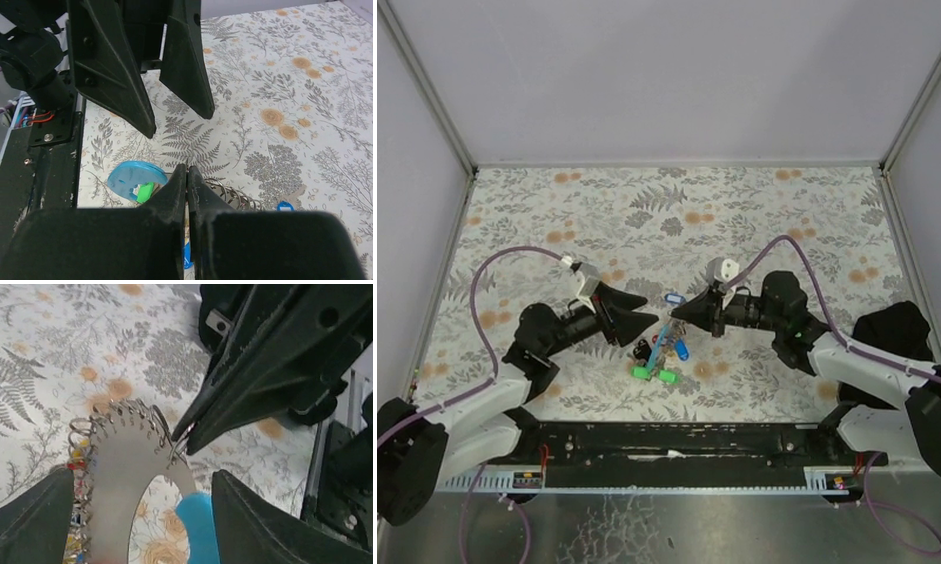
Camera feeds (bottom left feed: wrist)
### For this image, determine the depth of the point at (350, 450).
0.503 meters

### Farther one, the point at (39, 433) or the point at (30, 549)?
the point at (39, 433)

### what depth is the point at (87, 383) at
0.445 meters

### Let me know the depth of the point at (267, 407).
0.216 meters

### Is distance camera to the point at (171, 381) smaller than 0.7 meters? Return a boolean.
true

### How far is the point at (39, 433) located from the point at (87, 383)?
0.094 meters

